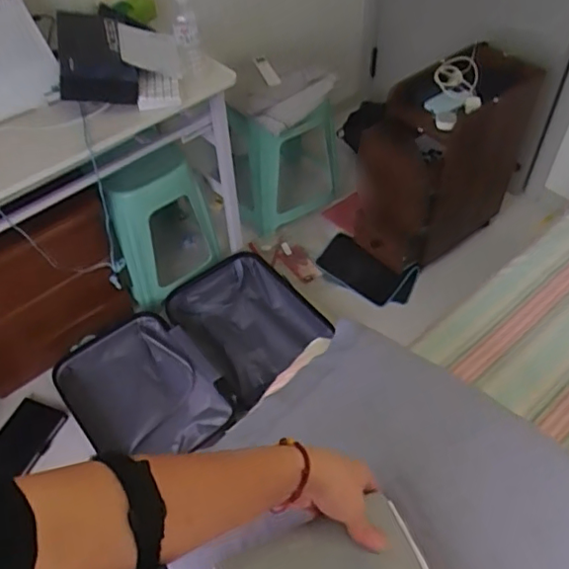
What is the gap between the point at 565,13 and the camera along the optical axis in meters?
1.72

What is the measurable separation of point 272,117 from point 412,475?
134.9cm

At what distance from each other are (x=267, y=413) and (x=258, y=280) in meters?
1.11

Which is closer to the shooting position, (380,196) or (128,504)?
(128,504)

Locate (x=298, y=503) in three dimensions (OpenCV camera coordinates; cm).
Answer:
(1.3, 20.1, 53.2)

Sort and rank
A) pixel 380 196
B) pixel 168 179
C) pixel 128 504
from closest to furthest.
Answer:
pixel 128 504 < pixel 168 179 < pixel 380 196

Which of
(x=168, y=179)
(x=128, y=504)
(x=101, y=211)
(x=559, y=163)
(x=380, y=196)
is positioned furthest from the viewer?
(x=559, y=163)

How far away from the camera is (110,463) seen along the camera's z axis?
16.60 inches

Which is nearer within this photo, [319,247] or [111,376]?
[111,376]

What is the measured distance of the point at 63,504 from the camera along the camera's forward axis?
0.38 metres

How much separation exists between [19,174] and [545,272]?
1.14 meters

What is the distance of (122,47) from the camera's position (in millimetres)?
1400

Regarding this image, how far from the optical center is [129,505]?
40.9cm

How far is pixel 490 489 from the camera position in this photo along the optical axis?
2.294ft

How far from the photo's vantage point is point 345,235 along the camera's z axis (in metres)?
2.00

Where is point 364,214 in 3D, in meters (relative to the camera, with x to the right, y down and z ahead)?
(0.256, -0.224, 1.870)

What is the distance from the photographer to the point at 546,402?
1062 mm

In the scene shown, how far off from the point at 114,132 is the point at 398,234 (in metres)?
0.92

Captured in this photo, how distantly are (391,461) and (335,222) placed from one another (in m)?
1.40

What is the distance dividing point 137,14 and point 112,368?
1.00 m

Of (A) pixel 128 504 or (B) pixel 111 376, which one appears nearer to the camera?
(A) pixel 128 504

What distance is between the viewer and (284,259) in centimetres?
197.1

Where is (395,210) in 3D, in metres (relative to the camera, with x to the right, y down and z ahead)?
(0.349, -0.231, 1.824)
